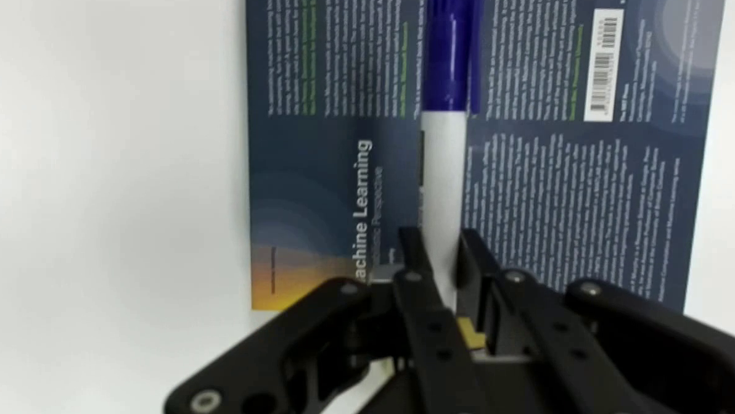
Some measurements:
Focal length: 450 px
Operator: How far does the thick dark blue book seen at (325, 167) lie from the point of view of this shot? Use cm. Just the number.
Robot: 23.2
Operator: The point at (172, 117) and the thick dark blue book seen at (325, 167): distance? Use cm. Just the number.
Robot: 8.8
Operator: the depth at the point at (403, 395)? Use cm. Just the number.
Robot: 8.7
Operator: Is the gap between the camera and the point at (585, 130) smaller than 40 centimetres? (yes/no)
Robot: Yes.
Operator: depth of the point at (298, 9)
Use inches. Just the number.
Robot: 8.7
